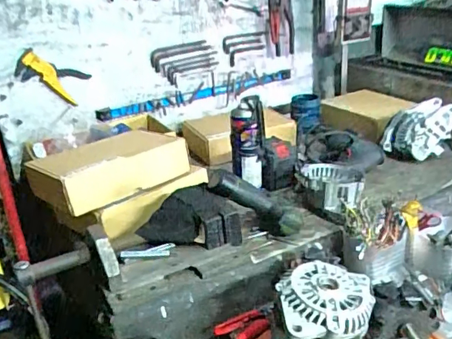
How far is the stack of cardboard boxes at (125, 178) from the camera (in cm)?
101.2
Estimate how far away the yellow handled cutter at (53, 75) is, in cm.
120.6
